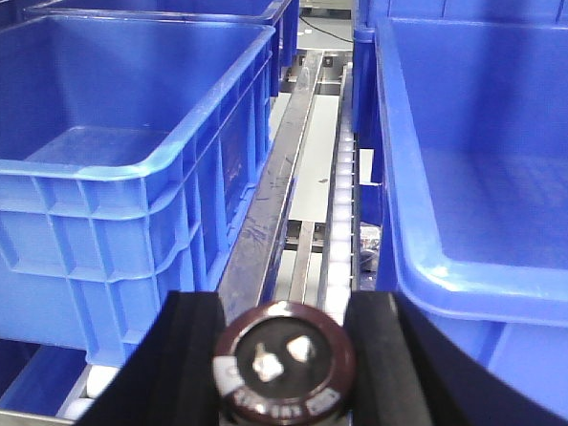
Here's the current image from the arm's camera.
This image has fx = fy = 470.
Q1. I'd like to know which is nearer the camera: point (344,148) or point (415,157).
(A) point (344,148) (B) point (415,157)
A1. B

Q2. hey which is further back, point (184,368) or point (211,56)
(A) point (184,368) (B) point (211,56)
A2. B

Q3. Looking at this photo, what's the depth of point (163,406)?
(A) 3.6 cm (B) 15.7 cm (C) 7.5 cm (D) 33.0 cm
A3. C

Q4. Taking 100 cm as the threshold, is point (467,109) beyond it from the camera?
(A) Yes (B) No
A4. B

